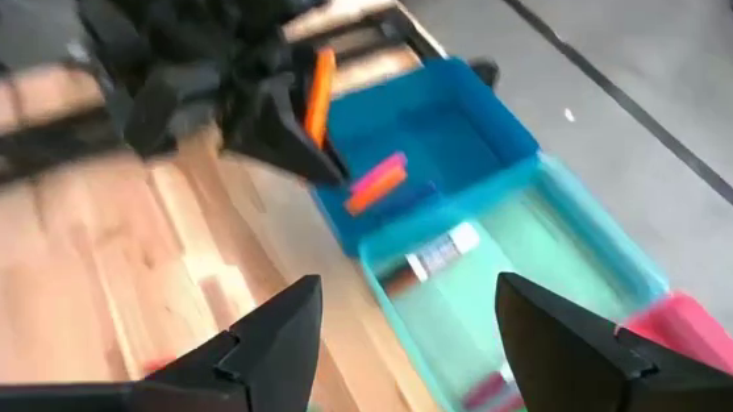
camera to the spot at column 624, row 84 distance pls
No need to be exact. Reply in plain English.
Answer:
That's 1.9 metres.
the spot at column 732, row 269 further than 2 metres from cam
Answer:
Nope.
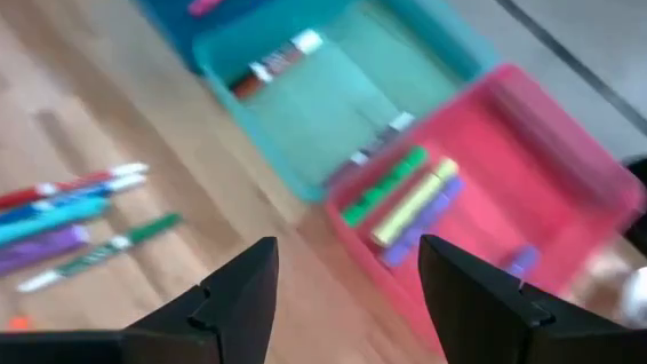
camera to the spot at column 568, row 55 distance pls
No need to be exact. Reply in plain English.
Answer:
That's 1.7 metres.
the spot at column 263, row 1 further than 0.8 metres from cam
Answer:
Nope.
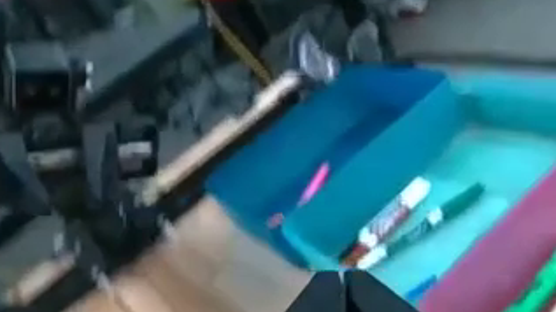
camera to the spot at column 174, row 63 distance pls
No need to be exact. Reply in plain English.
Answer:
That's 1.1 metres.
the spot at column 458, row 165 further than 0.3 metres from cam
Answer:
Yep.
